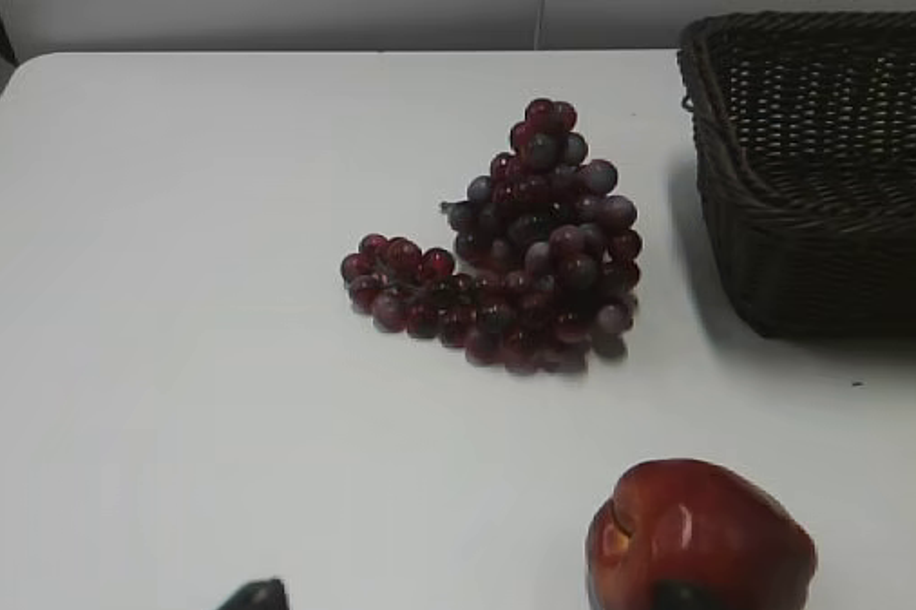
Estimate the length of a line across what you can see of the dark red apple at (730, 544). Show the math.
True size ≈ 8.2 cm
Endpoints: (586, 551), (811, 541)
Size in the image = √((811 - 586)² + (551 - 541)²) = 225 px
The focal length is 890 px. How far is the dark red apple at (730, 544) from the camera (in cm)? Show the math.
Depth = focal length × true size / size in the image = 890 × 8.2 / 225 = 32.4 cm
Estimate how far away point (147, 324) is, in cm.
47.7
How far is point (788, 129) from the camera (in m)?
0.532
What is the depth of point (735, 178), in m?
0.413
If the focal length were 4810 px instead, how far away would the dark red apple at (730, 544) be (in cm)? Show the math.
Depth = focal length × true size / size in the image = 4810 × 8.2 / 225 = 175.3 cm
